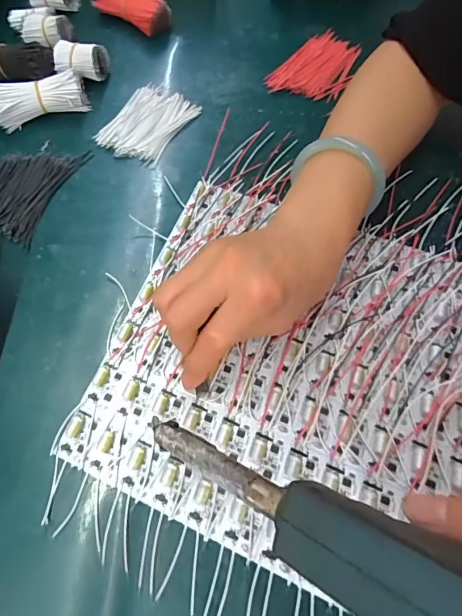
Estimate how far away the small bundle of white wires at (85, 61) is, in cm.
44.1
